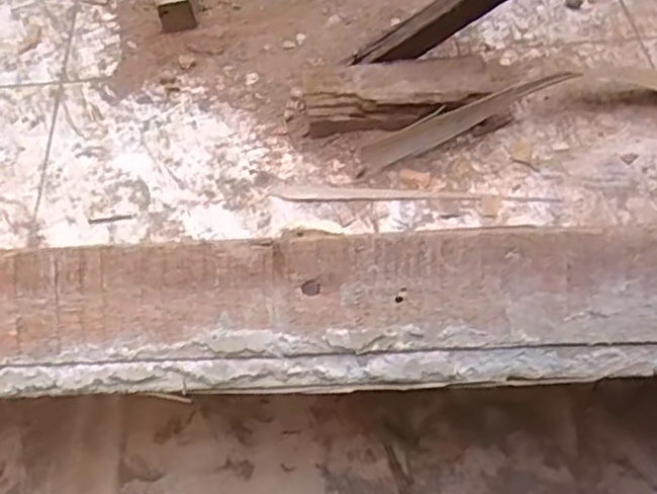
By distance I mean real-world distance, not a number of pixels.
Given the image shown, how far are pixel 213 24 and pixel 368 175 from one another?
1.117 ft

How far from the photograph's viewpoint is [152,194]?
790 mm

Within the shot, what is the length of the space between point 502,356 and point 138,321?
0.164 metres

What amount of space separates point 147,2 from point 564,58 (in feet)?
1.952

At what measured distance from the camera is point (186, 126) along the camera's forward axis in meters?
0.849

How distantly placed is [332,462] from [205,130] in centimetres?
44.4

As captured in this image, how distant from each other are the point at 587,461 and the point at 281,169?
45.9 centimetres

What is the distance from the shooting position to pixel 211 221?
76.5 cm

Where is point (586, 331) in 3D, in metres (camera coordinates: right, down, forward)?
(0.115, 0.038, 0.295)

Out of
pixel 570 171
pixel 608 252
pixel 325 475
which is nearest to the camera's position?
pixel 608 252

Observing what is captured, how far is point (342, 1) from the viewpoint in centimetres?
97.0

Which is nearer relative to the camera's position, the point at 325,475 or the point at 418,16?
the point at 325,475

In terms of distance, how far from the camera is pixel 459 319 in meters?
0.296

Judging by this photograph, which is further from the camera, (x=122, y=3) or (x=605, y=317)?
(x=122, y=3)

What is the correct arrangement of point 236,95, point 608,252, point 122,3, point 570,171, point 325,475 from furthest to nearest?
point 122,3 → point 236,95 → point 570,171 → point 325,475 → point 608,252

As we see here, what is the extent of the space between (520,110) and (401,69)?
162 mm

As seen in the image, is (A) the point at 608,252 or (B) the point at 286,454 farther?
(B) the point at 286,454

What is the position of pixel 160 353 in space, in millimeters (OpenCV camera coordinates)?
(-76, 48, 298)

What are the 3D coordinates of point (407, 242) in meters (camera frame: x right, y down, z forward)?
(0.035, -0.002, 0.294)

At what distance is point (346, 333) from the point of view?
296 mm

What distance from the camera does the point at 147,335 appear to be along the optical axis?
298mm

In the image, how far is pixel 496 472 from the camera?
0.616 meters

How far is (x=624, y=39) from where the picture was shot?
0.912m
